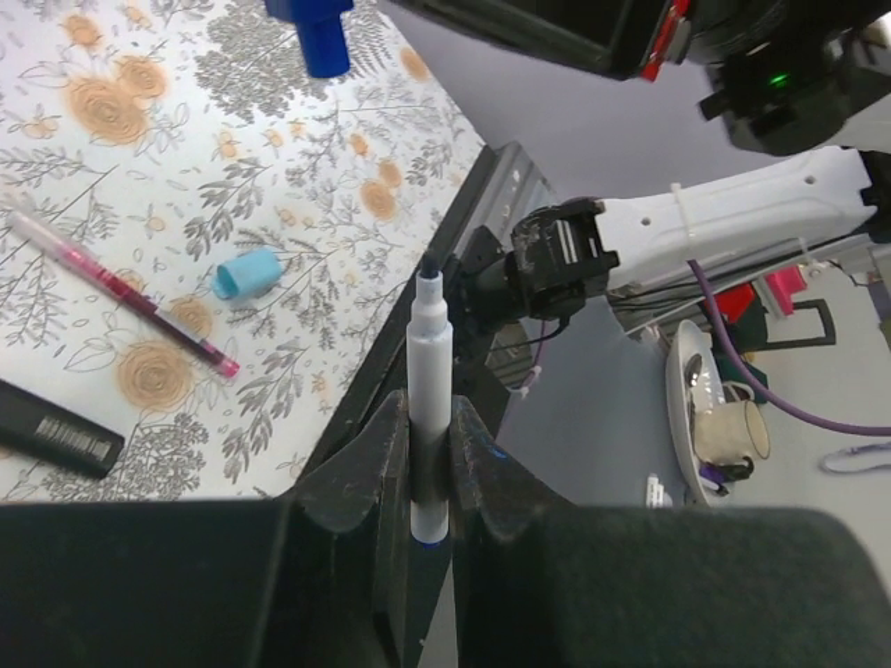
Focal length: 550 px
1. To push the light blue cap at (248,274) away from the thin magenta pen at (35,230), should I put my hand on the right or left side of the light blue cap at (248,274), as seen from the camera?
left
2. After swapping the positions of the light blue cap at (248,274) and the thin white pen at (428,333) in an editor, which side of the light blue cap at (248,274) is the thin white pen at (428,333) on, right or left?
left
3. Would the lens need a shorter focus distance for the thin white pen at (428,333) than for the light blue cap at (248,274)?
yes
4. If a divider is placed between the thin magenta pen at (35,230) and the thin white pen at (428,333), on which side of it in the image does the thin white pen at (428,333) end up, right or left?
right
